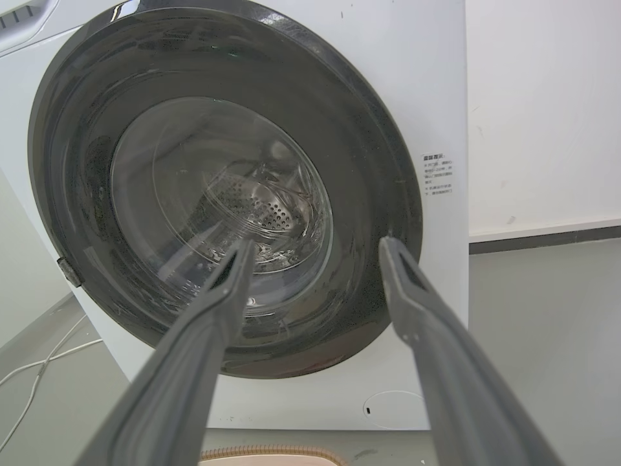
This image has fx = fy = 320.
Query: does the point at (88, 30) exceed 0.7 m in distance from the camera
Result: no
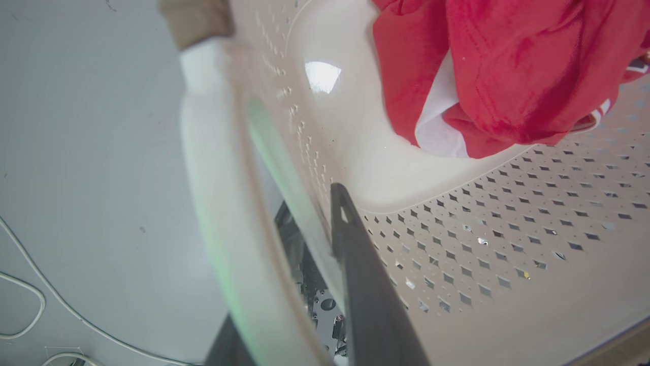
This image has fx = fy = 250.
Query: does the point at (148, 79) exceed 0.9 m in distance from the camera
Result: no
